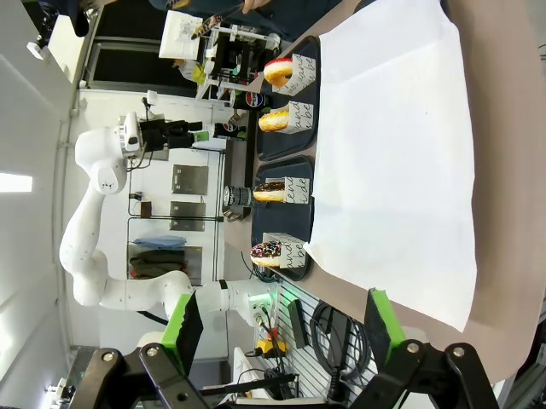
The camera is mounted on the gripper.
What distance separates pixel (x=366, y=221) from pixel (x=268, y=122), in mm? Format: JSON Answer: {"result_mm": 327}
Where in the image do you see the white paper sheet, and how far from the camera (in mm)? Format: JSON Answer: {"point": [392, 153], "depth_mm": 373}
